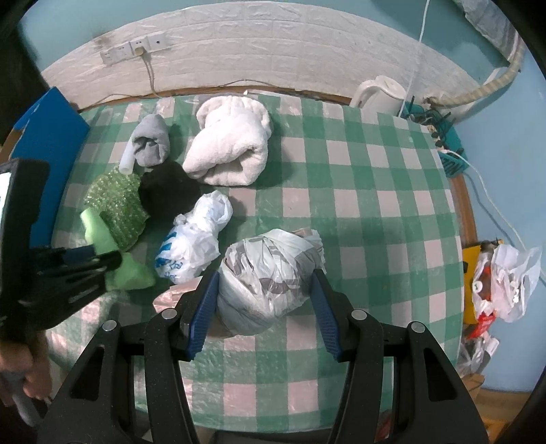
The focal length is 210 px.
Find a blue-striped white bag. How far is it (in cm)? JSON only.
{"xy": [194, 239], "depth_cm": 16.8}
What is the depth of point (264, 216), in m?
0.224
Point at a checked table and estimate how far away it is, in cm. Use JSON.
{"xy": [376, 205], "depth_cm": 22.8}
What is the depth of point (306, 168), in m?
0.241
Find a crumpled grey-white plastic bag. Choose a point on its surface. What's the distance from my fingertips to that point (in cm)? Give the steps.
Where the fingertips would meet: at (265, 279), depth ≈ 12.9 cm
Crumpled grey-white plastic bag: at (269, 276), depth ≈ 10.9 cm
Ahead = object depth - fingertip depth = 10.9 - 12.9 = -2.0 cm
Right of the fingertips ≈ 0.2 cm
Down from the fingertips ≈ -0.7 cm
Straight-line distance = √(ahead² + right² + down²) = √((-2.0)² + 0.2² + (-0.7)²) = 2.1 cm
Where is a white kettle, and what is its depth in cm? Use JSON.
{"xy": [382, 91], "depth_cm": 48.1}
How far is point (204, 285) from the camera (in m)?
0.097
